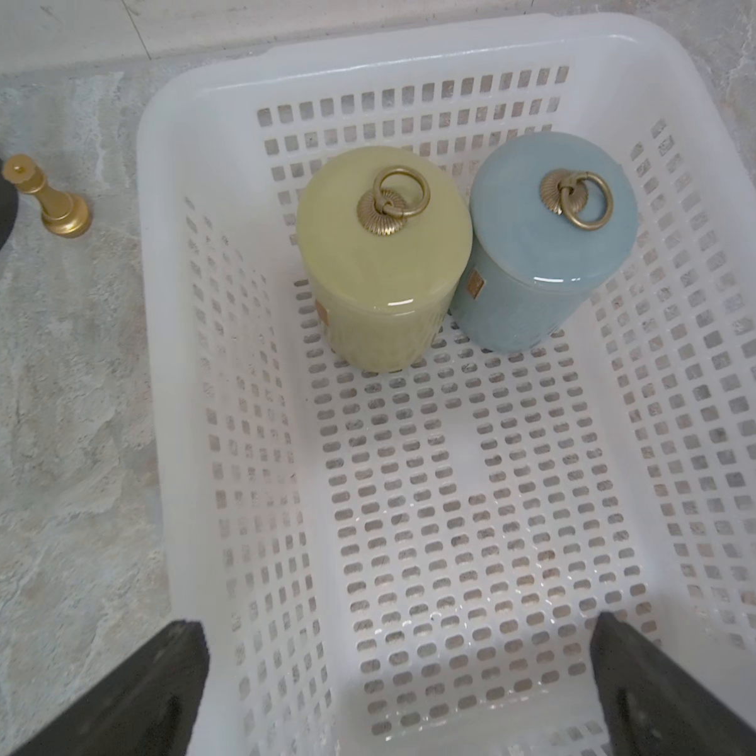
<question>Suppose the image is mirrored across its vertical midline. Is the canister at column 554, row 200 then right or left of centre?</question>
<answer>Left.</answer>
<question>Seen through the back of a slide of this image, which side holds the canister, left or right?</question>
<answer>Left.</answer>
